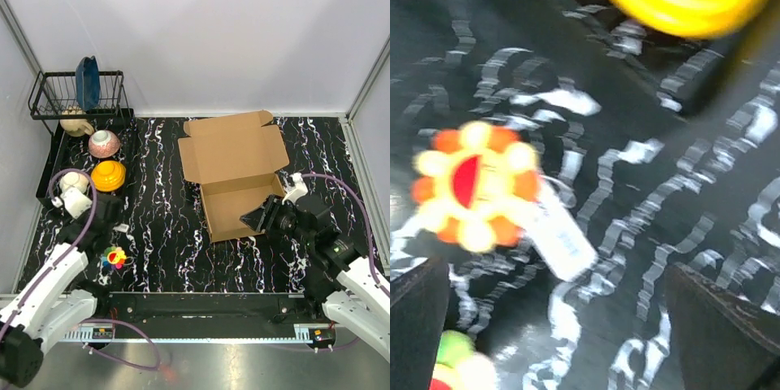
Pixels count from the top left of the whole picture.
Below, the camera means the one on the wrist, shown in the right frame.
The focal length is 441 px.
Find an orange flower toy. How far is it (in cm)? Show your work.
Location: (473, 183)
Edges: (463, 246), (487, 122)
Span in the image = sqrt((487 - 463)**2 + (246 - 122)**2) = 126 px
True span ~ 6.8 cm
Distance from the camera = focal length * true span / span in the image = 441 * 6.8 / 126 = 23.8 cm
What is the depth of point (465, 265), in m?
0.246
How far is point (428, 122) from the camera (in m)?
0.246
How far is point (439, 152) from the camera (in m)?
0.236
